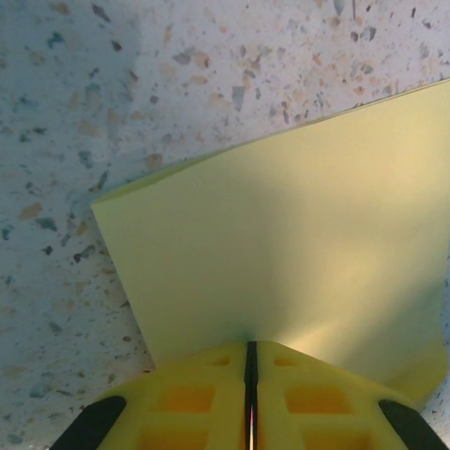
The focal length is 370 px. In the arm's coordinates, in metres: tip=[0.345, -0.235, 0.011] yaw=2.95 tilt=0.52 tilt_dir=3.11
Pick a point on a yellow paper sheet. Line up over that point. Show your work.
Yellow paper sheet: pixel (293, 244)
Where the gripper would land: (249, 355)
Gap right in the image ≈ 0.011 m
Gap up in the image ≈ 0.030 m
Image right, in the arm's axes = (cos(yaw), sin(yaw)) = (cos(2.95), sin(2.95)) = (-0.982, 0.190)
Image up, in the arm's axes = (-sin(yaw), cos(yaw)) = (-0.190, -0.982)
Move = gap right · image right + gap up · image up = 0.011 · (-0.982, 0.190) + 0.030 · (-0.190, -0.982) = (-0.017, -0.027) m
Target = tip + move = (0.345, -0.235) + (-0.017, -0.027) = (0.328, -0.262) m
Length of the move = √((-0.017)² + (-0.027)²) = 0.032 m
Lined up before the move (within 0.02 m)? 0.032 ≥ 0.02, so no
